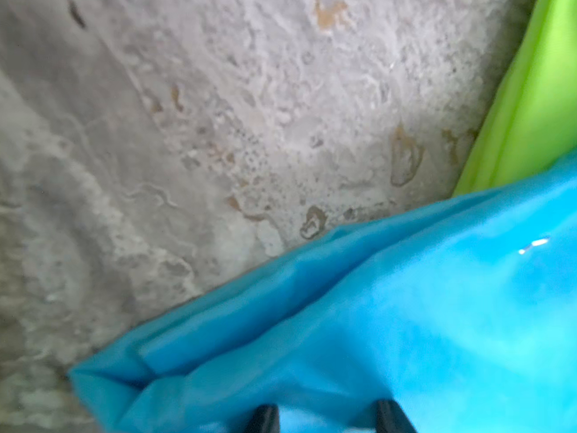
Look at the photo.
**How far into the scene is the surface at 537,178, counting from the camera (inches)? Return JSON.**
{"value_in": 3.1}

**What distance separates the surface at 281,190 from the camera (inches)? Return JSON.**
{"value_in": 3.1}

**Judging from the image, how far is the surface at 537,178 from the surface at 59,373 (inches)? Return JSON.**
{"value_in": 5.1}

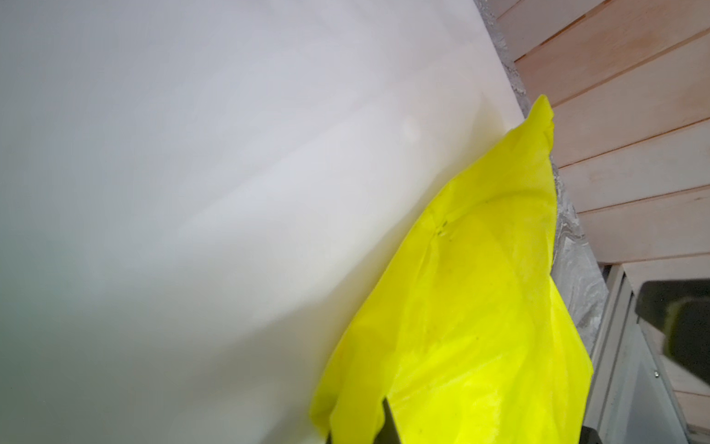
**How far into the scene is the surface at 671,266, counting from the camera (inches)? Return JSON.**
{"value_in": 13.3}

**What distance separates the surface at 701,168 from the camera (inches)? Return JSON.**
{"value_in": 11.3}

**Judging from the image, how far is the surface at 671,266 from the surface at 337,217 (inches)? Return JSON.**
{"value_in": 16.9}

